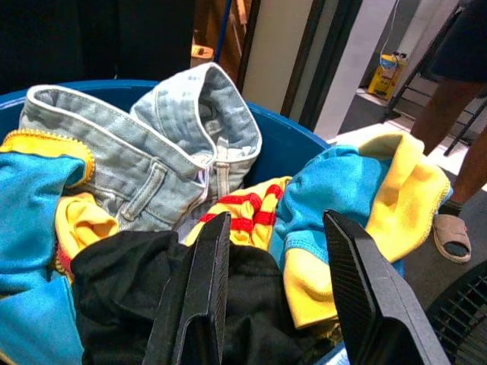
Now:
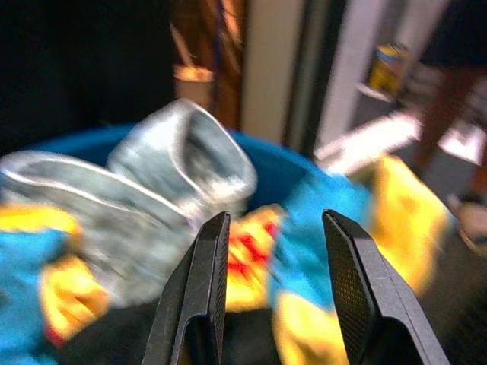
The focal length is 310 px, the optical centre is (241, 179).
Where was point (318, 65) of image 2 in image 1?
[323, 58]
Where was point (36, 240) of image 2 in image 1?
[50, 164]
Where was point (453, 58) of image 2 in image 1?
[453, 69]
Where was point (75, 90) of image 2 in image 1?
[93, 31]
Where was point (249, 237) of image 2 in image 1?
[254, 196]
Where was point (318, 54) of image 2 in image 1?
[324, 47]
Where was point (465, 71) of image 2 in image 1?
[461, 83]
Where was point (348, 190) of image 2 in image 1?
[357, 156]
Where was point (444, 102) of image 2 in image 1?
[437, 110]
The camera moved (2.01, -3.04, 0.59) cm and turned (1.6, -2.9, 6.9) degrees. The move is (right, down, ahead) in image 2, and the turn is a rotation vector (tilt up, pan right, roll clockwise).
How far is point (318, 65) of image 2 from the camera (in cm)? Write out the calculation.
In image 1: (323, 58)
Lens distortion: small
Corrected for the turn = (323, 58) rotated by (-1.6, 2.9, -6.9) degrees = (324, 56)
Disparity in y = 56 - 65 = -9 px, too small to triangulate
Estimated depth ≈ 103.0 cm
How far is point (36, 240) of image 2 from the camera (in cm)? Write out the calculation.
In image 1: (50, 164)
Lens distortion: small
Corrected for the turn = (50, 164) rotated by (-1.6, 2.9, -6.9) degrees = (71, 194)
Disparity in y = 194 - 240 = -46 px
Pixels from centre = 194 - 179 = 15 px
Depth = (focal length × move down - pixels from centre × move ahead) / disparity = (310 × (-3.04) - 15 × 0.59) / (-46) = (-942.4 - 8.85) / (-46) = -951.25 / (-46) = 20.7 cm
